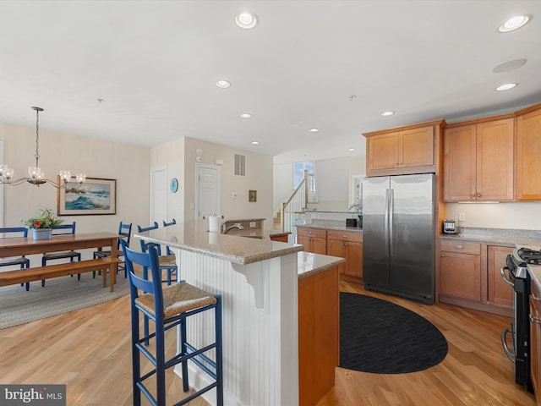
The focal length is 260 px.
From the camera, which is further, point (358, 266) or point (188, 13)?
point (358, 266)

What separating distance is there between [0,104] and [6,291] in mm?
2638

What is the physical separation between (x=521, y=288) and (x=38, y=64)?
4347 mm

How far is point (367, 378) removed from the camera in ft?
6.45

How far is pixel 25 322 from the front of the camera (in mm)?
2852

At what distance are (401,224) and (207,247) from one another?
3.26 meters

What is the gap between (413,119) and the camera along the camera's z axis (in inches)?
150

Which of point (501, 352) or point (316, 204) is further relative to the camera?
point (316, 204)

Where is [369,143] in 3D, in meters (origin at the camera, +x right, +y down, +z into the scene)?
(1.55, -0.93, 4.04)

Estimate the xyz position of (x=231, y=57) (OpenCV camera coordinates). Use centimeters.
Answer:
(-34, -127, 226)

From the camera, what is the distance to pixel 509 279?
2068 mm

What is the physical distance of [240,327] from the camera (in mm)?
1532

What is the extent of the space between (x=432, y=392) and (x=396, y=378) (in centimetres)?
23

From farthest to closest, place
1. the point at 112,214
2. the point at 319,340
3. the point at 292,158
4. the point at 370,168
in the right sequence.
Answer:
the point at 292,158 → the point at 112,214 → the point at 370,168 → the point at 319,340

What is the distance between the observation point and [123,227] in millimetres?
4824

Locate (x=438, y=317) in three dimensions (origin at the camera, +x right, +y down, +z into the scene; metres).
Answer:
(1.98, 1.35, 3.05)

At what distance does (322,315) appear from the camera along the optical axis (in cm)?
168

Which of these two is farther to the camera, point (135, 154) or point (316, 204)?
point (316, 204)

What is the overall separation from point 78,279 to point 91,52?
3.82 metres

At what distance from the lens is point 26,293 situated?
12.2ft

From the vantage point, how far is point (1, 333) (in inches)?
103

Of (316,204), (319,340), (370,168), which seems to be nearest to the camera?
(319,340)

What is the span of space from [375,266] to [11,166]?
6.15 m
